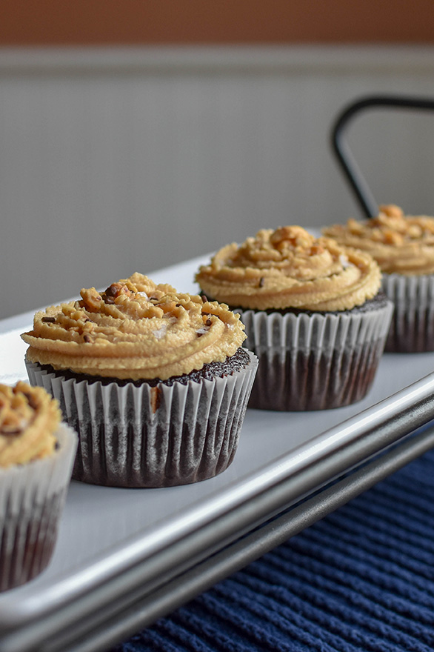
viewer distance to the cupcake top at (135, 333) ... 14 inches
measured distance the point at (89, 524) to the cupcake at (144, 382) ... 2 inches
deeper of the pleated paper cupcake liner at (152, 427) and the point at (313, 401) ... The point at (313, 401)
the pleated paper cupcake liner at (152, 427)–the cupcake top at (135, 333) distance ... 1 inch
